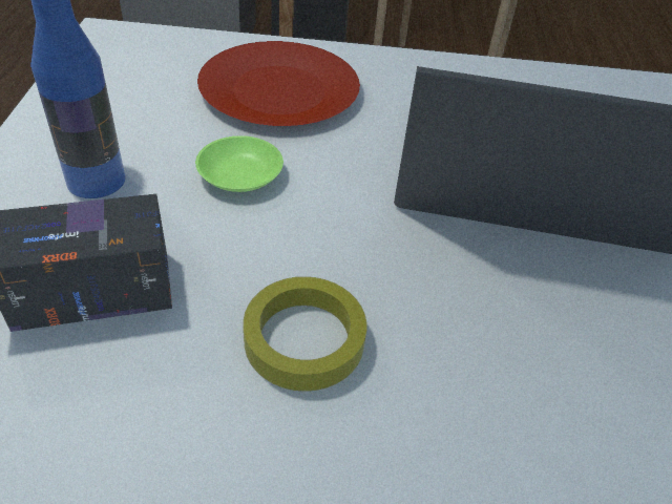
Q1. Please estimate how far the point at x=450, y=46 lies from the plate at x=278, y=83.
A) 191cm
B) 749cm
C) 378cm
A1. A) 191cm

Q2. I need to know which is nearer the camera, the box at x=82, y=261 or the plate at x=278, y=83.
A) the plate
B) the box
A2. B) the box

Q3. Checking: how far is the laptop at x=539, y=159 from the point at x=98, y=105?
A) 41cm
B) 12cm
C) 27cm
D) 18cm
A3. A) 41cm

